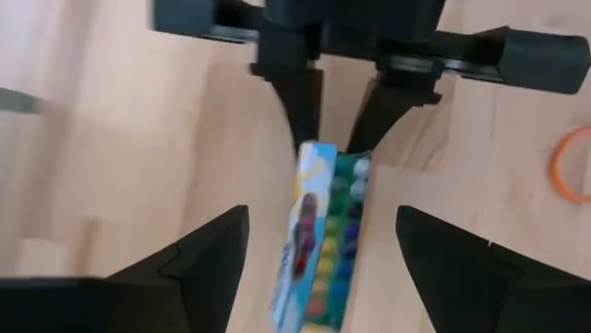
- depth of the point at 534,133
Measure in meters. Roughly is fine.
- 0.21 meters.
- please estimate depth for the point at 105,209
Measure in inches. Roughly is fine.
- 10 inches.
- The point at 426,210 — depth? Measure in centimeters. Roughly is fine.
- 21 centimeters.
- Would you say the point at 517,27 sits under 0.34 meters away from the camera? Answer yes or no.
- Yes.
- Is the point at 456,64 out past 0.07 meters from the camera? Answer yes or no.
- Yes.
